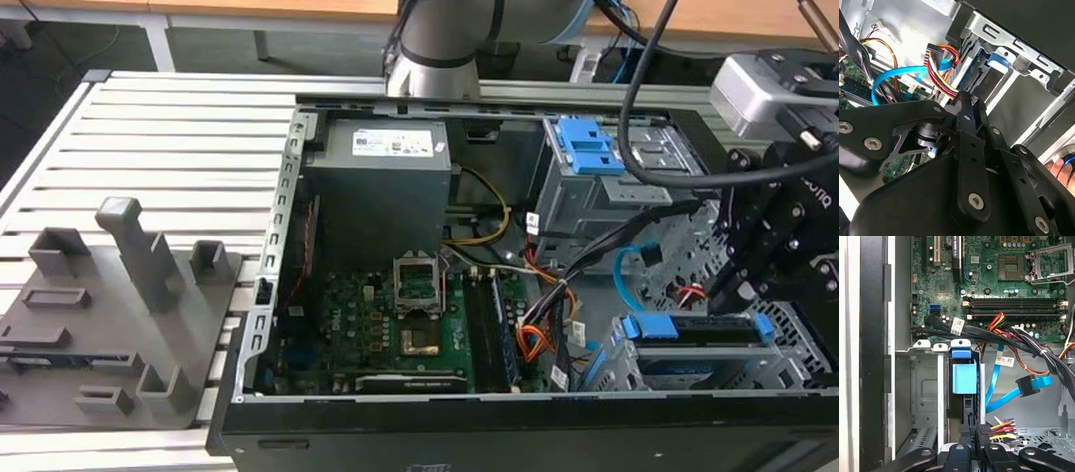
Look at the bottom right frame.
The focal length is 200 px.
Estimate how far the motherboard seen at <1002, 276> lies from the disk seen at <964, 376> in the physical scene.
I get 21.3 cm.

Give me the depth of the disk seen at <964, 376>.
Approximately 18.0 cm.

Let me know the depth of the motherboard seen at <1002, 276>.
Close to 32.4 cm.

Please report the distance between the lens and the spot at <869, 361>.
The camera is 16.4 cm from the spot at <869, 361>.

